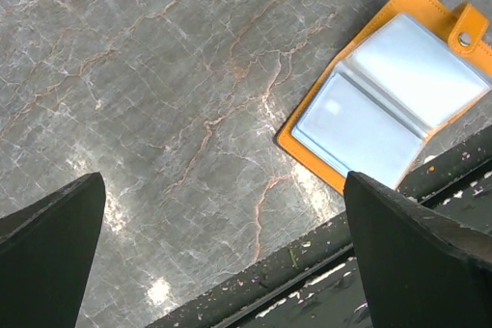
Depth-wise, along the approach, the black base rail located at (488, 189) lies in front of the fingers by 10.3 centimetres.
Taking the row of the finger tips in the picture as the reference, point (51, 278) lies below it.
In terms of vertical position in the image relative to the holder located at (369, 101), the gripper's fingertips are further down.
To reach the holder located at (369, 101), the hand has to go right.
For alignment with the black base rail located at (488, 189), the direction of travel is right.
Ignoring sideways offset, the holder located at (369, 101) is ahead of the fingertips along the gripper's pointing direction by 14.1 centimetres.
